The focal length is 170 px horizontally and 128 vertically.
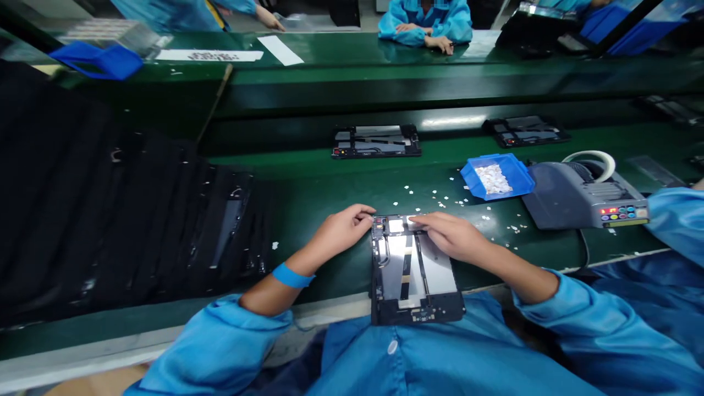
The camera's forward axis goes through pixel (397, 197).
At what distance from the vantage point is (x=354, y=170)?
1.463 ft

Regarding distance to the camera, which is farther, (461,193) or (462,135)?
(462,135)

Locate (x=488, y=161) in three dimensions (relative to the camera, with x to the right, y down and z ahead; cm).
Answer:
(25.3, -13.3, 48.4)

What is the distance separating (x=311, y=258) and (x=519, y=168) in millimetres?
501

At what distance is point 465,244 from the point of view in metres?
0.26

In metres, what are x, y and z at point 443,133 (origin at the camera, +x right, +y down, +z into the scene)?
(0.140, -0.262, 0.539)

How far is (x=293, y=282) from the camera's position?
251 millimetres

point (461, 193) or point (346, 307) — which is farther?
point (461, 193)

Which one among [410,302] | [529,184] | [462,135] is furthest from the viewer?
[462,135]

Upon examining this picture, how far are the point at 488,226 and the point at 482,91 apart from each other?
0.82 metres

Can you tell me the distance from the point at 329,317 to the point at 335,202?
283mm

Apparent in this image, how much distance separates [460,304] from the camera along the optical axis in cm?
30.8

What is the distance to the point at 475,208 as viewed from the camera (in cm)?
42.9

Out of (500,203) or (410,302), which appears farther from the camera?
(500,203)

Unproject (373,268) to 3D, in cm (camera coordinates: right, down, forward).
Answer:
(-4.5, 17.4, 32.9)

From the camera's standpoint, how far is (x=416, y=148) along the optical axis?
1.610 feet

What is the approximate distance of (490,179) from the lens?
17.95 inches

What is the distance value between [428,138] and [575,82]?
3.253ft

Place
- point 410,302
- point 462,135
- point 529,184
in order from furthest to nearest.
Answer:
point 462,135, point 529,184, point 410,302

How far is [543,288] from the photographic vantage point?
252 millimetres

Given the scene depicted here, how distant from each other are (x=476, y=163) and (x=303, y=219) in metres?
0.45

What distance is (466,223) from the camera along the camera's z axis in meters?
0.28

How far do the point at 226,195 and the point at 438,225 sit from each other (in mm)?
347
